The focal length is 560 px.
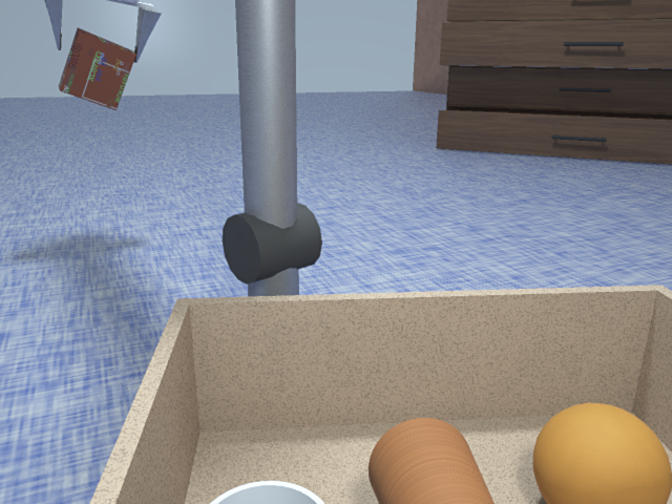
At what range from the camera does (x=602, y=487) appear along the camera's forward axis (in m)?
0.336

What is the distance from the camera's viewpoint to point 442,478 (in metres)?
0.290

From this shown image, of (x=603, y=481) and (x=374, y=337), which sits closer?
(x=603, y=481)

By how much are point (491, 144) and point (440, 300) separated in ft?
4.894

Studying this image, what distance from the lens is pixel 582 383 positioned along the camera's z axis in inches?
19.25

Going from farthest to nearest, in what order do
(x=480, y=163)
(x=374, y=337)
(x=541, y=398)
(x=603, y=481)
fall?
(x=480, y=163) → (x=541, y=398) → (x=374, y=337) → (x=603, y=481)

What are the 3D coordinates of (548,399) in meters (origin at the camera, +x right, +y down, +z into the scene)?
(0.185, 0.128, 0.491)

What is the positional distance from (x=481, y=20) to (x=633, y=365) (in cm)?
152.7

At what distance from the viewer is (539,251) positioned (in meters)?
0.924

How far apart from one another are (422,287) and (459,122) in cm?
120.1

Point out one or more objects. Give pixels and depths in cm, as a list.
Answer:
- box (97,69): 75.6 cm

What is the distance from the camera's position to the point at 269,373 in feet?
1.501

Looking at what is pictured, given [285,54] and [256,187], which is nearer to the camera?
[285,54]

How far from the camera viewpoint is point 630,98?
1779mm

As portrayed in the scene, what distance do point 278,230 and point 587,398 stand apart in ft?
1.015

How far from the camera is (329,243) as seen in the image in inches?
37.60

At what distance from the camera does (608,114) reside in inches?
82.66

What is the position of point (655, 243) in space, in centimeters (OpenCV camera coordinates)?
(55.0, -1.5, 97.1)
